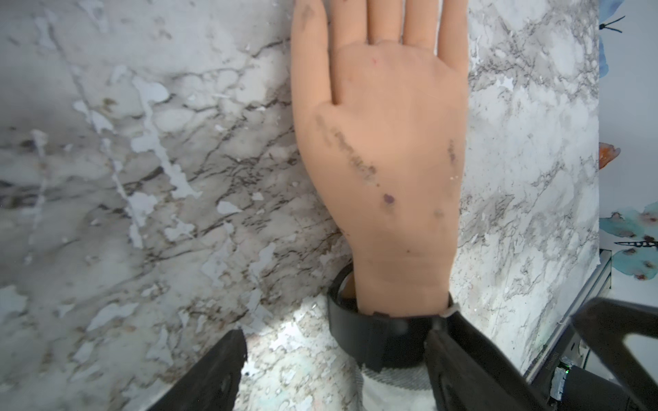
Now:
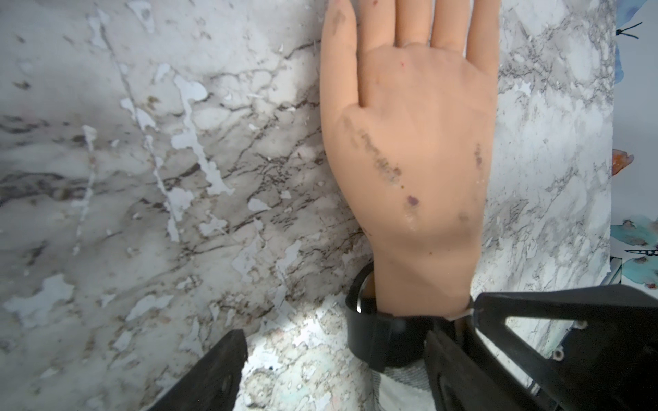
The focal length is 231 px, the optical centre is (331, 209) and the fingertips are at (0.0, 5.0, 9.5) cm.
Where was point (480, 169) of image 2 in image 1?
[453, 165]
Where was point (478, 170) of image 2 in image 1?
[451, 167]
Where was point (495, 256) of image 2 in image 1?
[481, 252]
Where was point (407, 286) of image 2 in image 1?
[387, 285]
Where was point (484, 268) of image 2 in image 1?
[470, 264]
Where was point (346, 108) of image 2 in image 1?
[319, 106]
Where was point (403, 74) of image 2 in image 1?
[376, 71]
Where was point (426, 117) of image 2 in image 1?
[400, 115]
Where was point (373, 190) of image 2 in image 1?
[349, 190]
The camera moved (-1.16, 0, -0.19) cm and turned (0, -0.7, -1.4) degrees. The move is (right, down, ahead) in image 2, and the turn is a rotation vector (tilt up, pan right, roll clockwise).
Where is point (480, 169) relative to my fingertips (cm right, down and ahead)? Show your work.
In image 1: (453, 165)
Lens distortion: small
Without the rotation = (453, 165) rotated by (0, 0.7, 1.4) degrees = (458, 168)
Parallax in x = 458 - 480 = -22 px
Pixels from centre = 458 - 331 = 127 px
Depth = (focal length * move right - pixels from centre * move ahead) / parallax = (231 * (-1.16) - 127 * (-0.19)) / (-22) = (-267.96 - (-24.13)) / (-22) = -243.83 / (-22) = 11.1 cm
Right of the camera = (x - centre x) * depth / focal length = (480 - 331) * 11.1 / 231 = 7.2 cm
Down from the camera = (y - centre y) * depth / focal length = (169 - 209) * 11.1 / 231 = -1.9 cm
From the fingertips = (right, down, depth) - fingertips = (7.2, -1.9, 11.1) - (0.0, 5.0, 9.5) = (7.2, -6.9, 1.6) cm
If I closed now, would that point be between the fingertips? no
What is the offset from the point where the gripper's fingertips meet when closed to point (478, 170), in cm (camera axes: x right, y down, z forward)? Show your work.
In image 1: (451, 167)
Lens distortion: small
Without the rotation = (451, 167) rotated by (0, 0.7, 1.4) degrees = (456, 170)
Parallax in x = 456 - 478 = -22 px
Pixels from centre = 456 - 331 = 125 px
Depth = (focal length * move right - pixels from centre * move ahead) / parallax = (231 * (-1.16) - 125 * (-0.19)) / (-22) = (-267.96 - (-23.75)) / (-22) = -244.21 / (-22) = 11.1 cm
Right of the camera ≈ 7.0 cm
Down from the camera ≈ -1.7 cm
From the fingertips = (right, down, depth) - fingertips = (7.0, -1.7, 11.1) - (0.0, 5.0, 9.5) = (7.0, -6.7, 1.6) cm
If I closed now, would that point be between the fingertips? no
